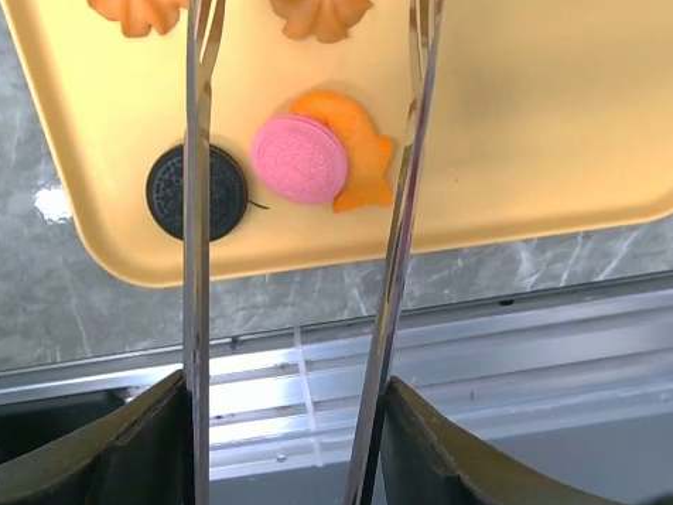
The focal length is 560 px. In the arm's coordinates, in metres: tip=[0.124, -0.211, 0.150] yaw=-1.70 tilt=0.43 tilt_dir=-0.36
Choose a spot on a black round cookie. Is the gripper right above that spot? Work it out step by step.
Black round cookie: pixel (229, 194)
Going straight down, the gripper lands at: (270, 227)
Offset right in the picture ≈ -0.019 m
Offset up in the picture ≈ 0.020 m
Picture right, in the arm's axes = (cos(yaw), sin(yaw)) = (cos(-1.70), sin(-1.70)) = (-0.129, -0.992)
Picture up, in the arm's axes = (-sin(yaw), cos(yaw)) = (0.992, -0.129)
Move = offset right × picture right + offset up × picture up = -0.019 × (-0.129, -0.992) + 0.020 × (0.992, -0.129) = (0.022, 0.016) m
Goal = tip + move = (0.124, -0.211) + (0.022, 0.016) = (0.146, -0.195) m
Distance to move = √(0.022² + 0.016²) = 0.027 m
Lined up (within 0.02 m)? 0.027 ≥ 0.02, so no
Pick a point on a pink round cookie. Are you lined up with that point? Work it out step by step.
Pink round cookie: pixel (299, 159)
Going straight down, the gripper lands at: (270, 227)
Offset right in the picture ≈ 0.012 m
Offset up in the picture ≈ 0.037 m
Picture right, in the arm's axes = (cos(yaw), sin(yaw)) = (cos(-1.70), sin(-1.70)) = (-0.129, -0.992)
Picture up, in the arm's axes = (-sin(yaw), cos(yaw)) = (0.992, -0.129)
Move = offset right × picture right + offset up × picture up = 0.012 × (-0.129, -0.992) + 0.037 × (0.992, -0.129) = (0.035, -0.017) m
Goal = tip + move = (0.124, -0.211) + (0.035, -0.017) = (0.159, -0.228) m
Distance to move = √(0.035² + (-0.017)²) = 0.039 m
Lined up (within 0.02 m)? 0.039 ≥ 0.02, so no
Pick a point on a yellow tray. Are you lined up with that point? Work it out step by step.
Yellow tray: pixel (566, 103)
Going straight down, the gripper lands at: (270, 227)
Offset right in the picture ≈ 0.138 m
Offset up in the picture ≈ 0.058 m
Picture right, in the arm's axes = (cos(yaw), sin(yaw)) = (cos(-1.70), sin(-1.70)) = (-0.129, -0.992)
Picture up, in the arm's axes = (-sin(yaw), cos(yaw)) = (0.992, -0.129)
Move = offset right × picture right + offset up × picture up = 0.138 × (-0.129, -0.992) + 0.058 × (0.992, -0.129) = (0.040, -0.144) m
Goal = tip + move = (0.124, -0.211) + (0.040, -0.144) = (0.164, -0.355) m
Distance to move = √(0.040² + (-0.144)²) = 0.149 m
Lined up (within 0.02 m)? 0.149 ≥ 0.02, so no
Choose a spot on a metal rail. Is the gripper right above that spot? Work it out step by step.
Metal rail: pixel (495, 358)
Going straight down, the gripper lands at: (270, 227)
Offset right in the picture ≈ 0.129 m
Offset up in the picture ≈ -0.082 m
Picture right, in the arm's axes = (cos(yaw), sin(yaw)) = (cos(-1.70), sin(-1.70)) = (-0.129, -0.992)
Picture up, in the arm's axes = (-sin(yaw), cos(yaw)) = (0.992, -0.129)
Move = offset right × picture right + offset up × picture up = 0.129 × (-0.129, -0.992) + (-0.082) × (0.992, -0.129) = (-0.098, -0.117) m
Goal = tip + move = (0.124, -0.211) + (-0.098, -0.117) = (0.026, -0.328) m
Distance to move = √((-0.098)² + (-0.117)²) = 0.153 m
Lined up (within 0.02 m)? 0.153 ≥ 0.02, so no
